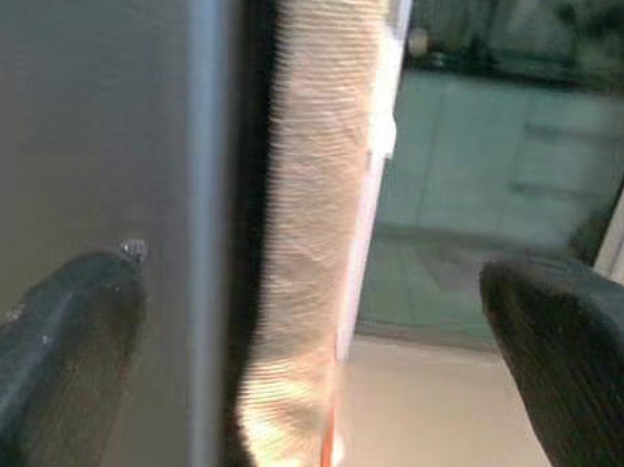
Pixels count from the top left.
The estimated depth of the spot at (x=195, y=261) from the camera is 12.4 cm.
The estimated distance from the spot at (x=186, y=41) to the spot at (x=40, y=375) is 7.1 cm.
The spot at (x=186, y=41) sits 10.4 cm from the camera.
The vector from the spot at (x=195, y=261) to the spot at (x=308, y=209) has a length of 3.3 cm.
Going straight from the spot at (x=518, y=263) to the spot at (x=569, y=405) covers 2.5 cm.
The spot at (x=93, y=36) has a depth from the camera of 10.5 cm.
